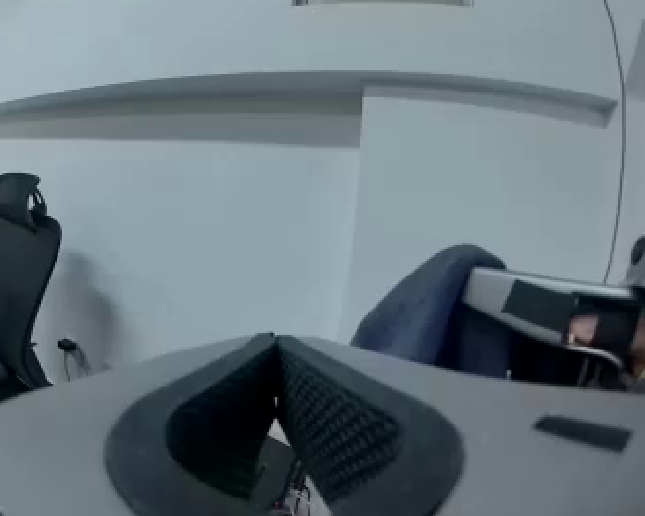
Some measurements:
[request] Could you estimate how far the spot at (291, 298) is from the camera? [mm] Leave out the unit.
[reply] 874
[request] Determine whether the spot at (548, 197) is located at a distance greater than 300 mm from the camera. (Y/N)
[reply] Y
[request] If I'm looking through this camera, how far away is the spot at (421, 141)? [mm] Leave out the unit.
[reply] 647
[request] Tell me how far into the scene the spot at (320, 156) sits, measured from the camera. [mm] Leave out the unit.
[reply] 787
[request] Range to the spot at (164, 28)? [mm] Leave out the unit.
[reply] 616
